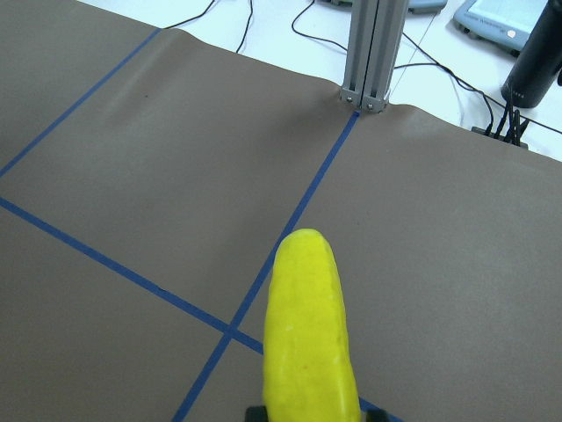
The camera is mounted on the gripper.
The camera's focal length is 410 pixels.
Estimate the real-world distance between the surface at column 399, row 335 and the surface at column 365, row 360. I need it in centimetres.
~4.8 centimetres
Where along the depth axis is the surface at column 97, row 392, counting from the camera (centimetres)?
~39.4 centimetres
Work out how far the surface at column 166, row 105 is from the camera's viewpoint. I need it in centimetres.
~62.7 centimetres
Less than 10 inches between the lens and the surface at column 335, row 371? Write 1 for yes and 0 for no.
1
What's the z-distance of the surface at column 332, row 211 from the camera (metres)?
~0.522 metres
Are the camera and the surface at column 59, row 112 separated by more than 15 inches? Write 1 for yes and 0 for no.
1
